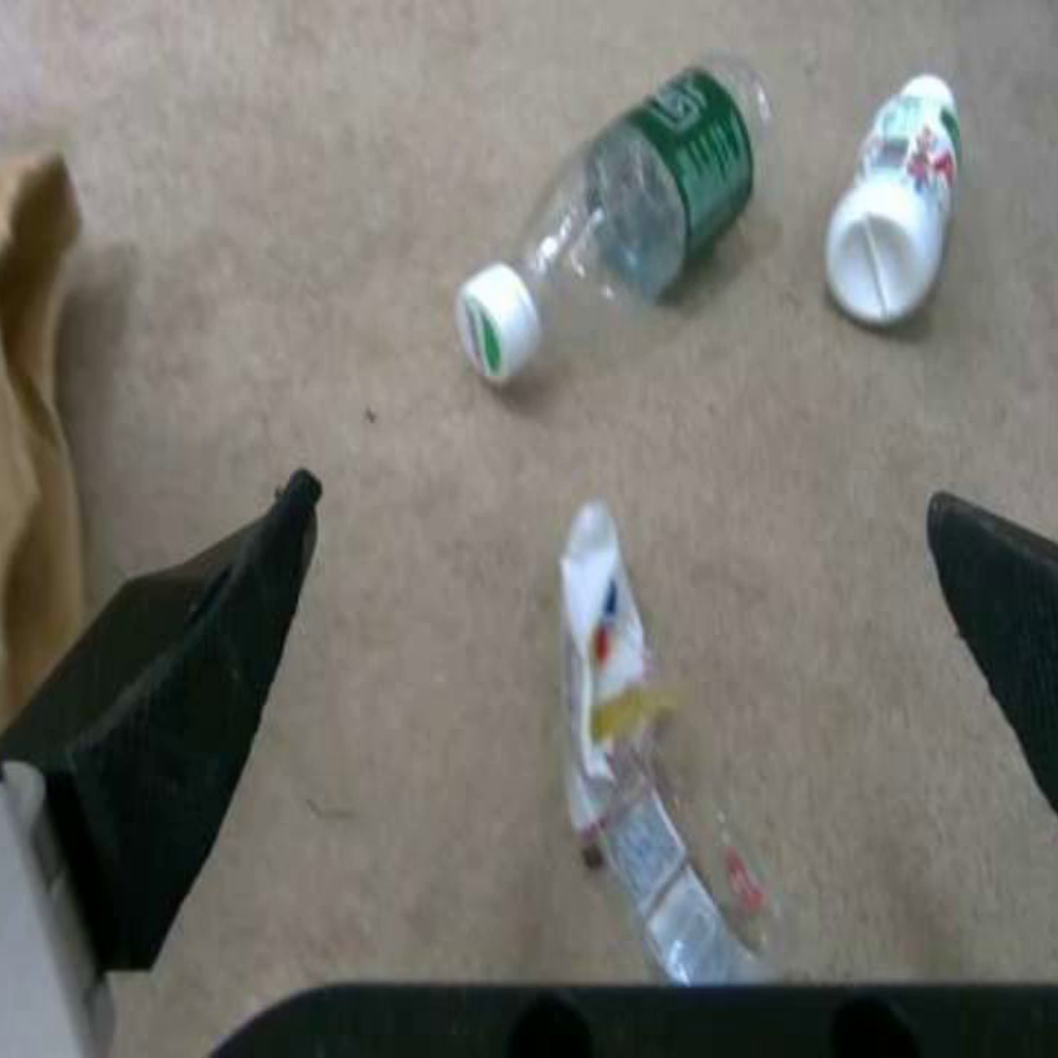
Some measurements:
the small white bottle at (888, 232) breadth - 4.3 centimeters
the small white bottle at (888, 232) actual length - 11.1 centimeters
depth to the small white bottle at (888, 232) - 29.2 centimeters
